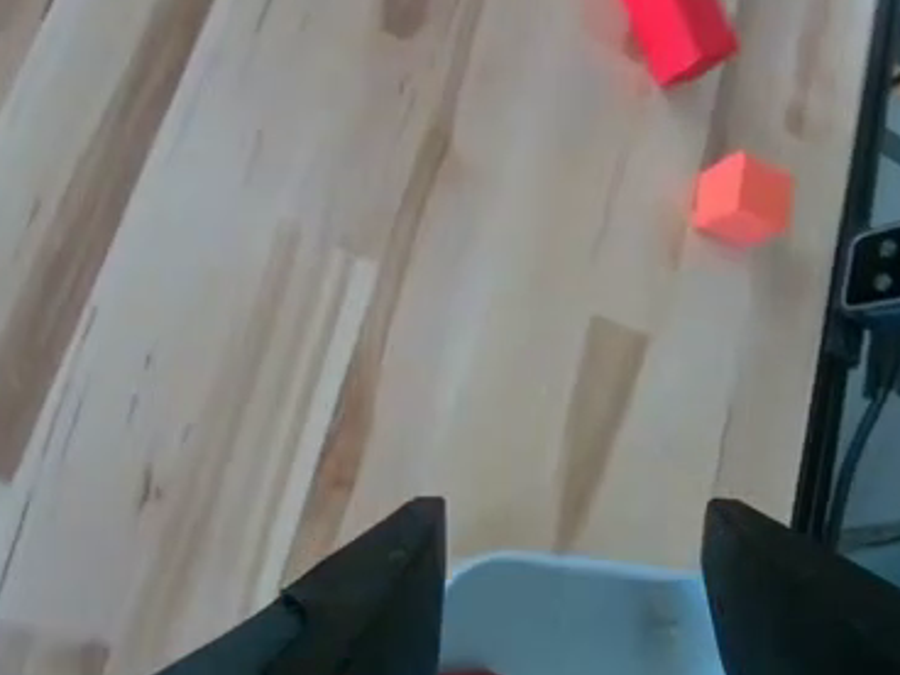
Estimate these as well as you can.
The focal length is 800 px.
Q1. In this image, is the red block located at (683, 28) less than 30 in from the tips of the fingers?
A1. yes

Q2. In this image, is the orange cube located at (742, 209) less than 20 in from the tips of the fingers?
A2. yes

